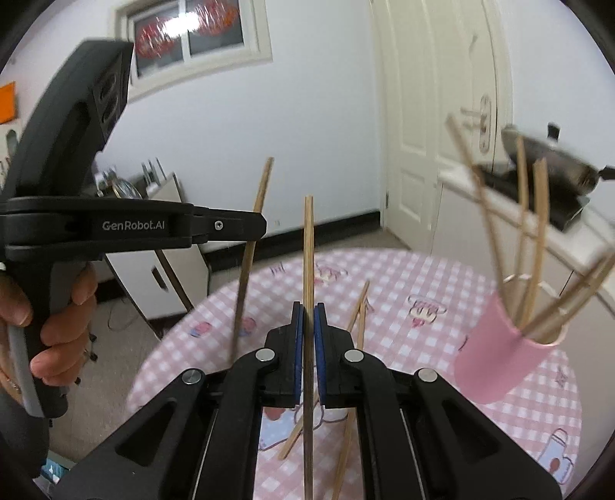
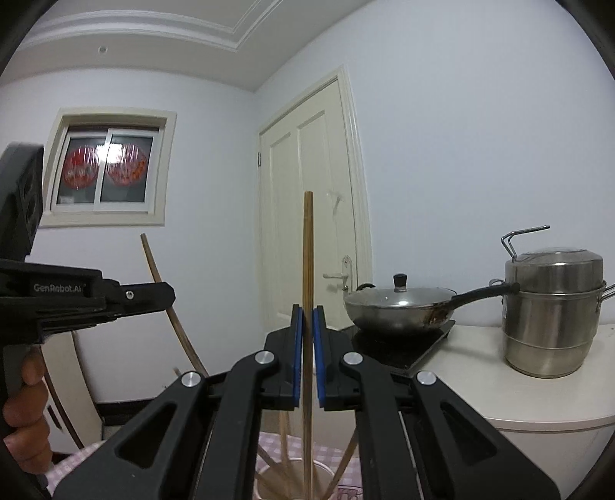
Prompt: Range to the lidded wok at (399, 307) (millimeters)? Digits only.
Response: 471

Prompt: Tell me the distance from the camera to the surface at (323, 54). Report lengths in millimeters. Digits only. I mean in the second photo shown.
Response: 1134

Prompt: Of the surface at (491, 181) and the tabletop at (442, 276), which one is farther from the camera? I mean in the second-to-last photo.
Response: surface at (491, 181)

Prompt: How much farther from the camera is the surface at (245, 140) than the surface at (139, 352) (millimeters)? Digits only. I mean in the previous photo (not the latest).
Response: 280

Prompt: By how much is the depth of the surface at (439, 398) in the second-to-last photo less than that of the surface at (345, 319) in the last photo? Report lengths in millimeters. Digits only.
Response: 1020

